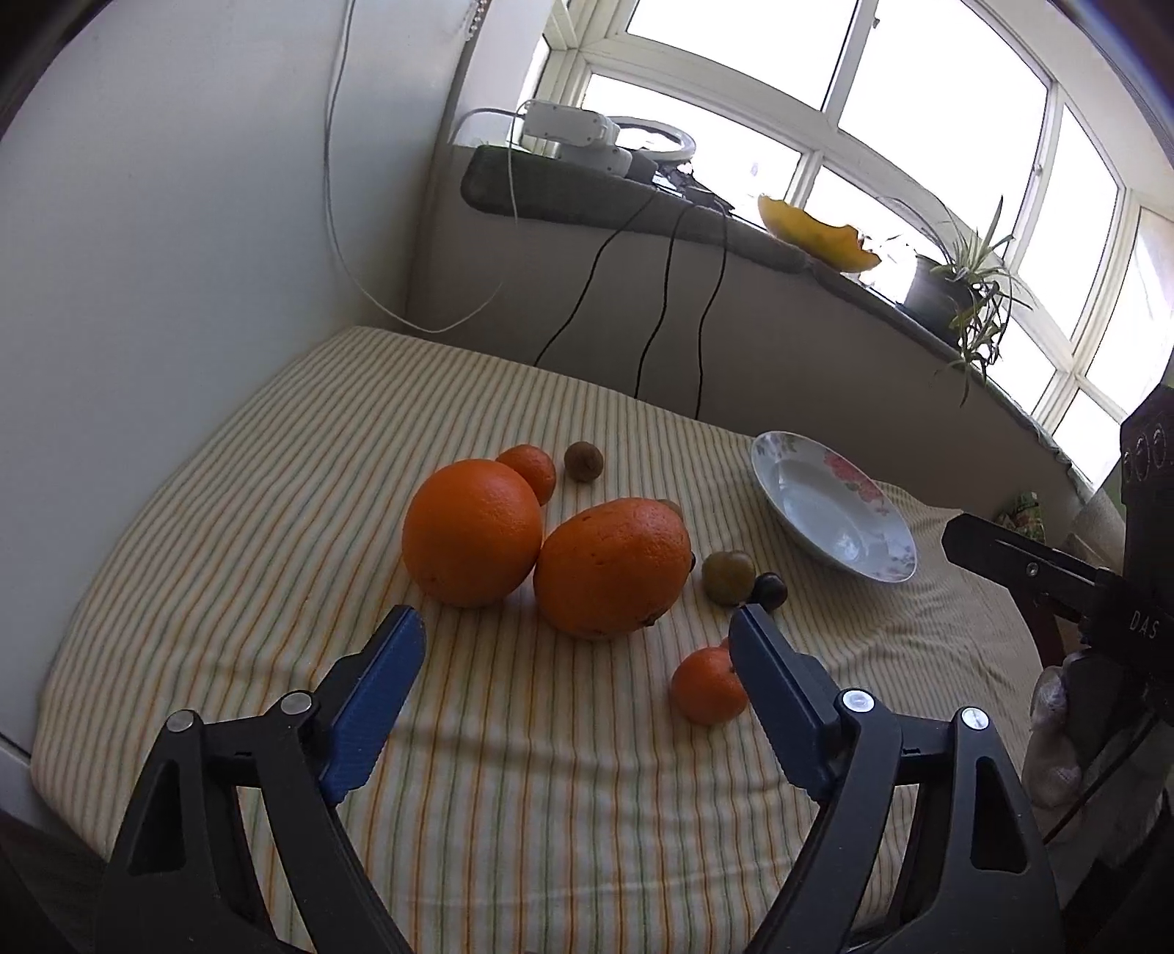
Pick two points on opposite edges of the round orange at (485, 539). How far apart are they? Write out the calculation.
Actual size ≈ 5.9 cm
Endpoints: (409, 506), (535, 561)
Size in the image = √((535 - 409)² + (561 - 506)²) = 137 px
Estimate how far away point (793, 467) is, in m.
0.377
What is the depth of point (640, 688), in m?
0.196
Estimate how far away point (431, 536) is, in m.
0.174
